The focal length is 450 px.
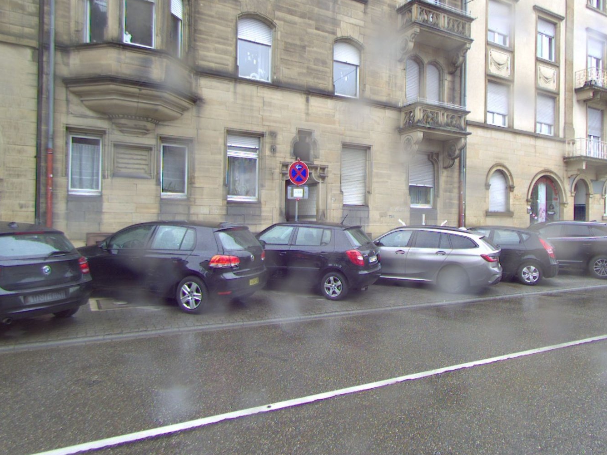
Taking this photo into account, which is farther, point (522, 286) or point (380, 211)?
point (380, 211)

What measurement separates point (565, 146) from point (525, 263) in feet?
44.3

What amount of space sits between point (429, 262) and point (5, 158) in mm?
10595

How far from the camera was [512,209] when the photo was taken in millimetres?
20138

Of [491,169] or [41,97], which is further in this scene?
[491,169]

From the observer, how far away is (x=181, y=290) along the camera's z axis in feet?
25.3

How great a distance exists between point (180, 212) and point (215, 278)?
6381 mm

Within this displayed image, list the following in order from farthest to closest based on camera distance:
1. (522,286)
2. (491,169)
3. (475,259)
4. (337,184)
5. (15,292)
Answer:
(491,169), (337,184), (522,286), (475,259), (15,292)

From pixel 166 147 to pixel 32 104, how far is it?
3461 mm

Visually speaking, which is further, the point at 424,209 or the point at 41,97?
the point at 424,209

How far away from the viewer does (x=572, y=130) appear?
73.1 feet

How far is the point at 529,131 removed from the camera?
809 inches

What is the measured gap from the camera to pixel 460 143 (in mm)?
17278

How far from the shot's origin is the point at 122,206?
12.7m

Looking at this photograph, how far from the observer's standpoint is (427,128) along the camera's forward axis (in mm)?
16365

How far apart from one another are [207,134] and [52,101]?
3.97m

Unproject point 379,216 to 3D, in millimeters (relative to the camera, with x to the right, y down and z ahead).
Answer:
(2886, -408, 16742)

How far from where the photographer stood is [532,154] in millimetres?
20710

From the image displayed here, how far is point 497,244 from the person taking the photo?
32.9 ft

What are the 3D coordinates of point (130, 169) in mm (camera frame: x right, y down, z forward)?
(-4848, -1574, 12922)

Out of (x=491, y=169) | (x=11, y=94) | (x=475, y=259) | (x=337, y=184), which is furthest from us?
(x=491, y=169)

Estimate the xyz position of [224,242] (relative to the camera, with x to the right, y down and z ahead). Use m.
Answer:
(-1.36, 0.25, 7.93)

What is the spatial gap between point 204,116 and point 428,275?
26.2 feet
